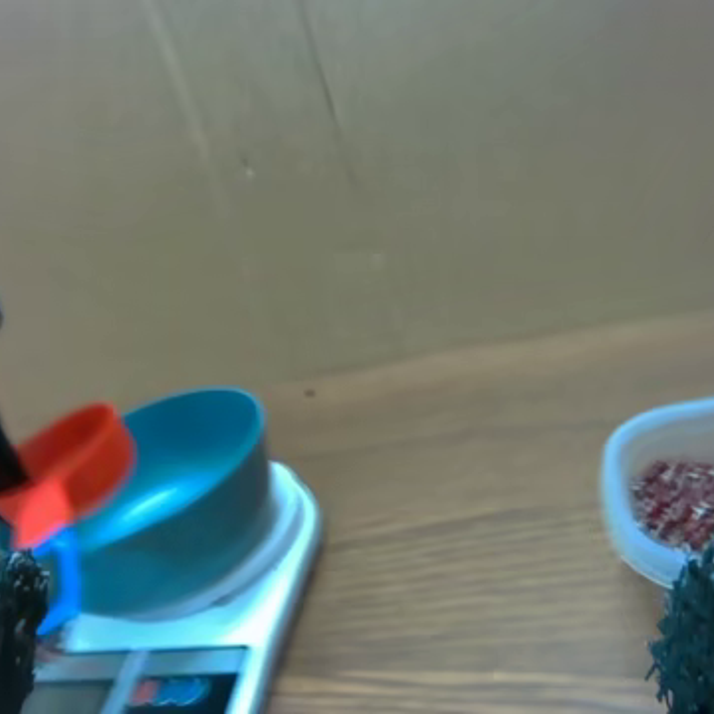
### Robot, is the orange scoop under 500 mm from your finger tips?
A: Yes B: No
A

### State the distance between the gripper fingertips and the white scale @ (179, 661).
A: 2026 mm B: 558 mm C: 293 mm D: 1063 mm
C

